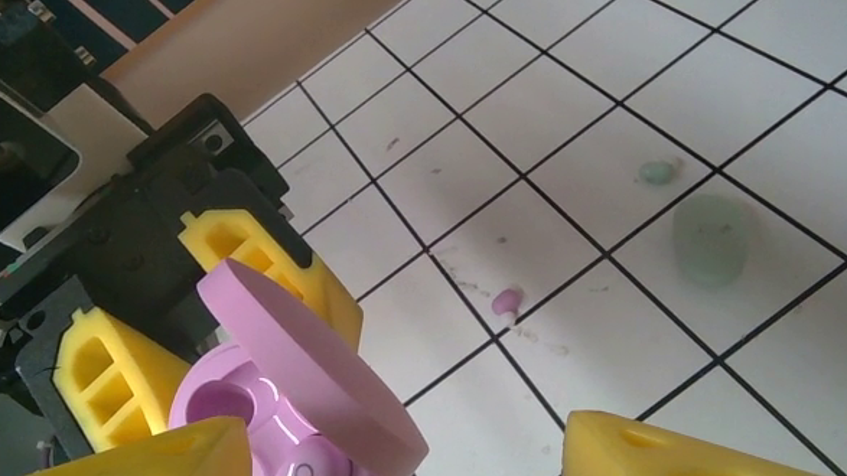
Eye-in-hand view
what depth is the pale mint earbud at
Approximately 416 mm.
At what distance from the camera does the round mint case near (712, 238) appear?
Approximately 379 mm.
Can you confirm the round mint case lies to the right of the end effector?
Yes.
